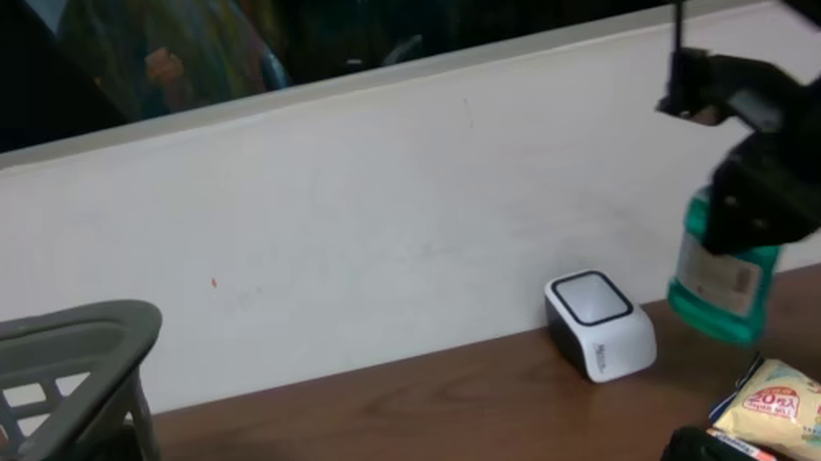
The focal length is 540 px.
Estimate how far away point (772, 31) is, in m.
0.620
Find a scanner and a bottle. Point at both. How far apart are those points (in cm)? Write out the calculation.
Scanner: pixel (601, 325), depth ≈ 58.7 cm
Bottle: pixel (723, 274), depth ≈ 38.0 cm
Difference in the image plane ≈ 6.0 cm
Depth difference = 58.7 − 38.0 = 20.7 cm
Distance = √(difference in the image plane² + depth difference²) = √(6.0² + 20.7²) = 21.6 cm
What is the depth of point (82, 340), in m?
0.315
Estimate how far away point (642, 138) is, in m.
0.653
